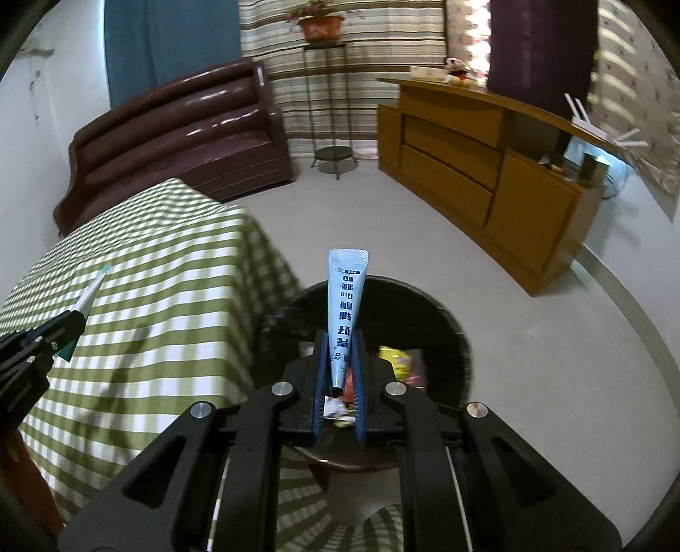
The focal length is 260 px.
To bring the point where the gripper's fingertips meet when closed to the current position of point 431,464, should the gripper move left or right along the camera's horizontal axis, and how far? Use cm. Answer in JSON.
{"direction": "right", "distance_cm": 1.9}

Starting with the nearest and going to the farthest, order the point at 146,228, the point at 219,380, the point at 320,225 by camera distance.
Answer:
the point at 219,380 < the point at 146,228 < the point at 320,225

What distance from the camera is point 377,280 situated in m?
0.312

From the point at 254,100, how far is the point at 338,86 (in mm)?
668

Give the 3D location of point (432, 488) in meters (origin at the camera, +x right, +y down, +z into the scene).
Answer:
(0.019, 0.045, 0.039)

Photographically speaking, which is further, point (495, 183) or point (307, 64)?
point (307, 64)

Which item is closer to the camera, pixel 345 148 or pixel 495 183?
pixel 495 183

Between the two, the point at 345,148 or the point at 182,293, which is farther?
the point at 345,148

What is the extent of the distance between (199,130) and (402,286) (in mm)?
1969

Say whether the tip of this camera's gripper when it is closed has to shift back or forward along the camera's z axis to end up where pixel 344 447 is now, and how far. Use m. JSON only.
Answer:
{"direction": "forward", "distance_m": 0.082}

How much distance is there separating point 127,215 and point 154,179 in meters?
1.242

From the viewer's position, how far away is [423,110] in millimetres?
1016

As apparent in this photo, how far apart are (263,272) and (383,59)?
6.120 feet

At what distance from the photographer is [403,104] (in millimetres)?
1124

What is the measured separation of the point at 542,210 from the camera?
67.9 centimetres

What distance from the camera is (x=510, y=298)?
87.3 cm

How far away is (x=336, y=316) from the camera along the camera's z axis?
0.406 ft

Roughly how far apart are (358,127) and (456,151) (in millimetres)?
994

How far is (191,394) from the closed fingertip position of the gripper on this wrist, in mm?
110

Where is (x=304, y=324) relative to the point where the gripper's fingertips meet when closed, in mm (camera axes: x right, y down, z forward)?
(-44, 23, 172)

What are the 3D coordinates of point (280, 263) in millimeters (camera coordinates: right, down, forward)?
(-91, -16, 385)

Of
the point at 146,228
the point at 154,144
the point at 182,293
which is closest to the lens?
the point at 182,293

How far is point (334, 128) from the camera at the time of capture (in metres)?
1.715

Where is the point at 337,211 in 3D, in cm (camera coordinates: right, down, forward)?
(-2.1, -33.5, 138.3)

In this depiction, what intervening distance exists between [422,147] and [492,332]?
0.968 meters

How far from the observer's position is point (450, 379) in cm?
23.7

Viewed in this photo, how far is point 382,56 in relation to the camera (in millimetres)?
1355
